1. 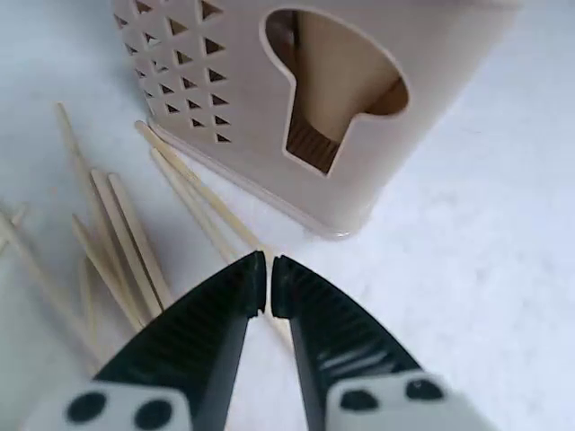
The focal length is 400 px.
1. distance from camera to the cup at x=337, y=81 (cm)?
13.3
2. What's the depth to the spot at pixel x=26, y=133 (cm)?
23.3
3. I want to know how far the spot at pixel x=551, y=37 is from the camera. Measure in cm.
30.5
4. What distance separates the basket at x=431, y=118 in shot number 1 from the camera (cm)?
12.7
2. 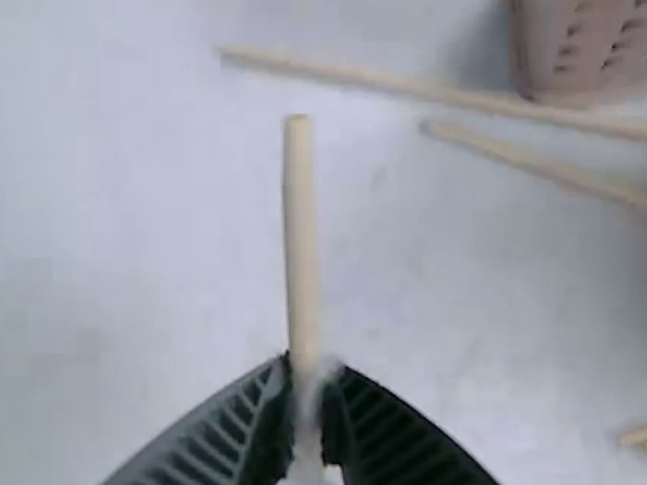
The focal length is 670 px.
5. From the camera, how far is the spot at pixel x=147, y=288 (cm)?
30.2
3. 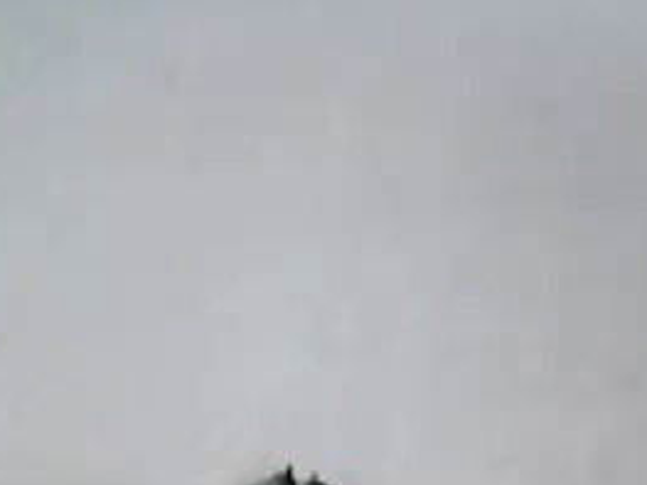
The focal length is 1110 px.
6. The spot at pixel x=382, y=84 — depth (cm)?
33.6
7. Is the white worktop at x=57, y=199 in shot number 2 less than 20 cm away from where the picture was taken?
Nope
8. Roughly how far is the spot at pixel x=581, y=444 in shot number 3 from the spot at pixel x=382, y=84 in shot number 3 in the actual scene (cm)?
14.3
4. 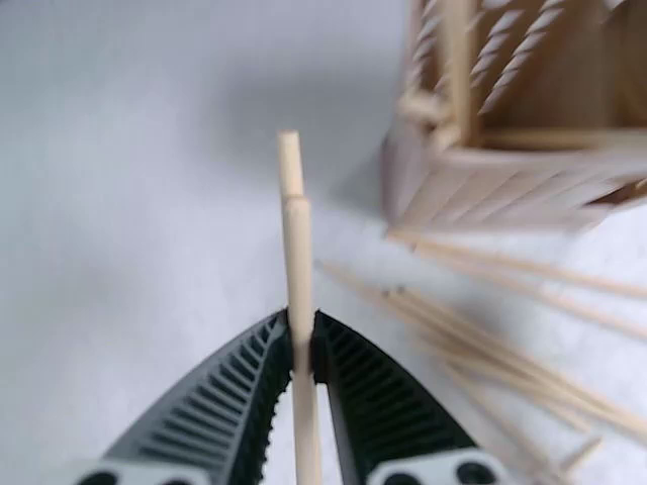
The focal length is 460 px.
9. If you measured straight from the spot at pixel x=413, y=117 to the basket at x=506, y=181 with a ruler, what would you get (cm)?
5.6
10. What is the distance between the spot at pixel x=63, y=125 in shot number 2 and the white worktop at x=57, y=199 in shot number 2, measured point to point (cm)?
3.6
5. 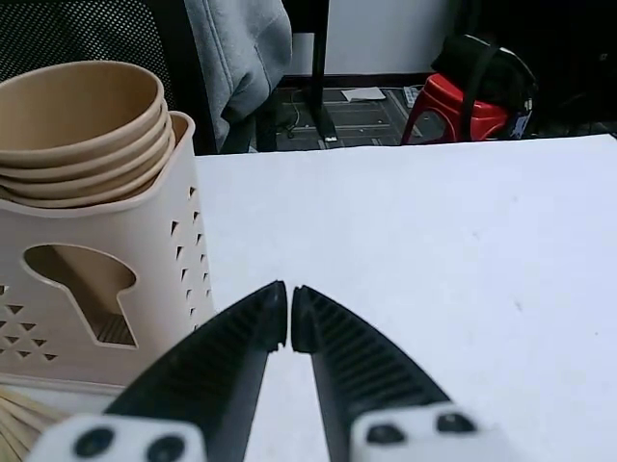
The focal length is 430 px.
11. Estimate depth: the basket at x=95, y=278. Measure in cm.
20.6
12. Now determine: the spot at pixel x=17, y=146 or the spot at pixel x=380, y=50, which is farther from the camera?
spot at pixel x=380, y=50
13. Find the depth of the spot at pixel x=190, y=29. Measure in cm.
43.0
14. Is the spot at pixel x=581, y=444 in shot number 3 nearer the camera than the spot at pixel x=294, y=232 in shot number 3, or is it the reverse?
spot at pixel x=581, y=444 in shot number 3
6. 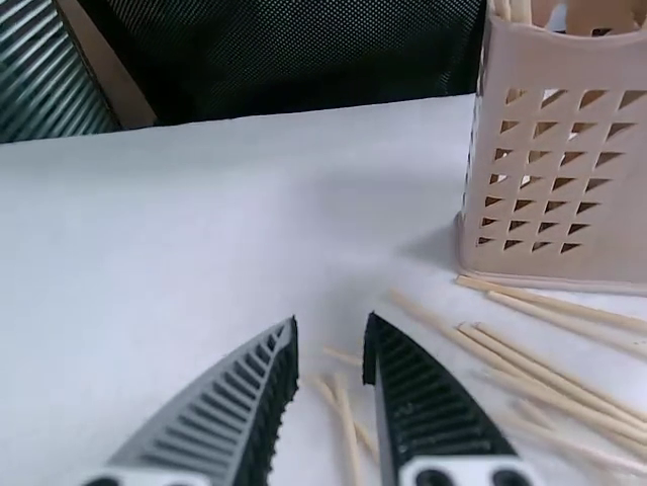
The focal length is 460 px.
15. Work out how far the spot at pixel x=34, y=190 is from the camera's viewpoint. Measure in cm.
40.9
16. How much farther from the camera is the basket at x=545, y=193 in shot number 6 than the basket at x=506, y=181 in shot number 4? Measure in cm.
4.9
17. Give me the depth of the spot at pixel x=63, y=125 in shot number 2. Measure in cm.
32.3
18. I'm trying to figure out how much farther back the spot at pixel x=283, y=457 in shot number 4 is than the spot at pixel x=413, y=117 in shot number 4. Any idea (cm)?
13.8
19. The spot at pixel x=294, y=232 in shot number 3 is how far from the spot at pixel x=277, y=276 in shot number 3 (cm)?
1.6
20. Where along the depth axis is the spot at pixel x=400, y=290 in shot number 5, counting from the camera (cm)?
33.6
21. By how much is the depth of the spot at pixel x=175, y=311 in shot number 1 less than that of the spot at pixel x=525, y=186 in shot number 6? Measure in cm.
12.5
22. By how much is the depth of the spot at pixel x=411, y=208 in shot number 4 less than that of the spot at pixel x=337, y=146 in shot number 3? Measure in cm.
8.3
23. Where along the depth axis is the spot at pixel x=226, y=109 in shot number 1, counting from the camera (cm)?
17.6
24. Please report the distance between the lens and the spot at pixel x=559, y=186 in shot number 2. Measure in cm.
26.7
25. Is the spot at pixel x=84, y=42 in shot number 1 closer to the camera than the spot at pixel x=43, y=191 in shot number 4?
Yep
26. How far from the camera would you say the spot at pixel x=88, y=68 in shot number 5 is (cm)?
19.6
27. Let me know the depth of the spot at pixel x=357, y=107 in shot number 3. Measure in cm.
33.1
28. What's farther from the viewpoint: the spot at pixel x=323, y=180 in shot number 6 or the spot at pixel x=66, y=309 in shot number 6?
spot at pixel x=323, y=180 in shot number 6
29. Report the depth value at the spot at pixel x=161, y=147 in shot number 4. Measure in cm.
31.5
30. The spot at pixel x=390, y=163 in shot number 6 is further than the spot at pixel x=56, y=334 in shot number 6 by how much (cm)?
8.4
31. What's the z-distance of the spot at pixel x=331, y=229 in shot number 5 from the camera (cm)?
38.1
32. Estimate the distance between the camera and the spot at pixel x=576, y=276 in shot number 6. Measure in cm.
26.3
